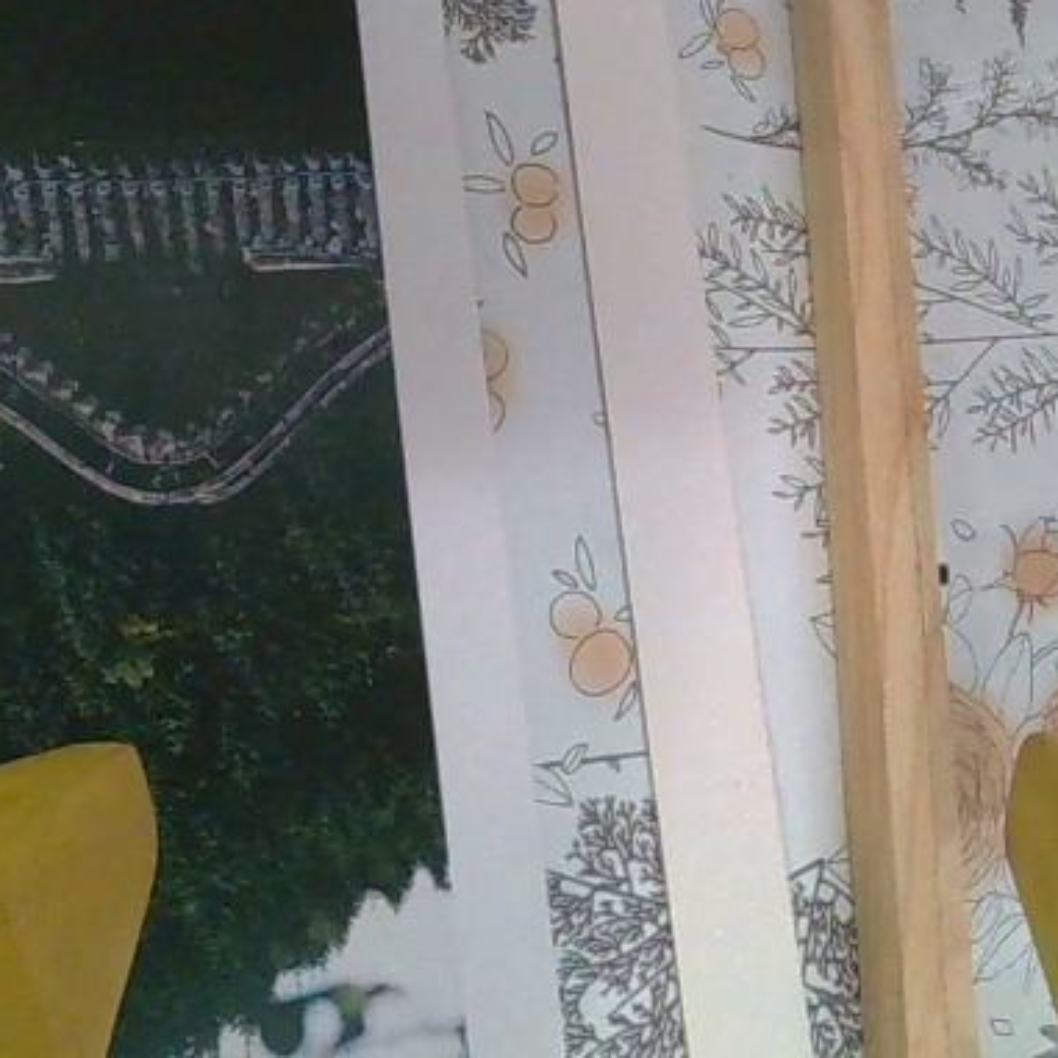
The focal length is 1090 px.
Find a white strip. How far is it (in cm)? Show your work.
Position in the image: (429, 273)
Edge pixels: (405, 469), (493, 459)
Span in the image = sqrt((493 - 405)^2 + (469 - 459)^2) = 89 px
Actual span: about 1.6 cm
Depth = focal length * actual span / span in the image = 1090 * 1.6 / 89 = 19.6 cm
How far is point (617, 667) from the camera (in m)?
0.200
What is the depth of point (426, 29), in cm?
20.8
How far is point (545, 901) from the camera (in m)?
0.187
